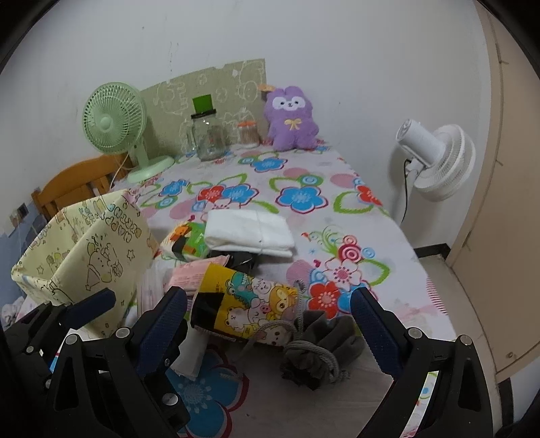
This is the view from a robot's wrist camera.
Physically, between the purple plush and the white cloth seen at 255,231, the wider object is the purple plush.
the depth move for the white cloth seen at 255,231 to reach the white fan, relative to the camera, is farther
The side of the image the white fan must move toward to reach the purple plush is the left.
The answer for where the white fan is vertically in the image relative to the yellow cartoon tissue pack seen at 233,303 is up.
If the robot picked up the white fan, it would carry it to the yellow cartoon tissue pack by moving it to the left in the frame.
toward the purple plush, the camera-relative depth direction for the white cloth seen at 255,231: farther
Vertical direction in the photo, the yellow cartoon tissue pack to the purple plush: up.
